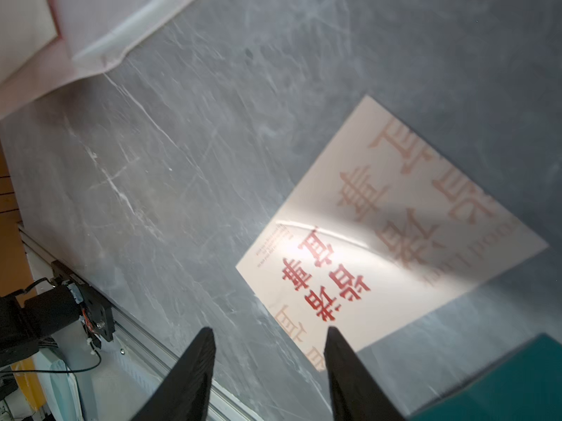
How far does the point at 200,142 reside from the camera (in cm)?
17.7

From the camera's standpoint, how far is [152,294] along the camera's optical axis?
0.272 m

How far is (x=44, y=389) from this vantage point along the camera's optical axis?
63.4 cm

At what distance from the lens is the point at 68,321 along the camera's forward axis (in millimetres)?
367

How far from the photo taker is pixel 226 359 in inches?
8.93

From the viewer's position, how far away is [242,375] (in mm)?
221

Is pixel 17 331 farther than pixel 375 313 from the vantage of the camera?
Yes

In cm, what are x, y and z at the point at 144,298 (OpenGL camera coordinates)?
(-16.9, -10.0, -28.4)

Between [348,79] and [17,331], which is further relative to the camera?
[17,331]

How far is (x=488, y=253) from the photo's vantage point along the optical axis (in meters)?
0.109

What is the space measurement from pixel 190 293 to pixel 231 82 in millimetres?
184

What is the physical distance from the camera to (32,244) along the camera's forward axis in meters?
0.507

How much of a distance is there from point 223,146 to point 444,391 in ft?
0.617

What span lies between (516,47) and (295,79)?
0.292ft

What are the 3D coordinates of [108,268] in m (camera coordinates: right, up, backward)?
(-0.240, -0.075, -0.317)

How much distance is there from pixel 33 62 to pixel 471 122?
0.357m

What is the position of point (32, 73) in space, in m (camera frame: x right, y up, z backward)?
(-0.249, 0.127, -0.219)

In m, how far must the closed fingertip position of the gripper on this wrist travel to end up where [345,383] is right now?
0.033

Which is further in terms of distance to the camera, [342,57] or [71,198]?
[71,198]

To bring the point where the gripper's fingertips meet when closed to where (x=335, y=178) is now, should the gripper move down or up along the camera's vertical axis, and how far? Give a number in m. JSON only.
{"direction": "up", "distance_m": 0.065}

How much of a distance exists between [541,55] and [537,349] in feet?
0.361

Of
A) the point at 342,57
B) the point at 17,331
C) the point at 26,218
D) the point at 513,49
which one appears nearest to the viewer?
the point at 513,49

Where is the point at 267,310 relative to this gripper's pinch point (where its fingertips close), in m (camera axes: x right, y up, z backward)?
(-0.007, -0.023, -0.089)

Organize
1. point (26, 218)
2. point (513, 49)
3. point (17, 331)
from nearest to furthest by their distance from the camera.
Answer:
point (513, 49), point (17, 331), point (26, 218)

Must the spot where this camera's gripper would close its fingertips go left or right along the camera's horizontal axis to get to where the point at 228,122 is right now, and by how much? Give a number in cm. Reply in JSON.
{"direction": "left", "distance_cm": 3.2}

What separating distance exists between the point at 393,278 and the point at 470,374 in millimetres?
55

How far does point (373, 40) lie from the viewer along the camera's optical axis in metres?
0.109
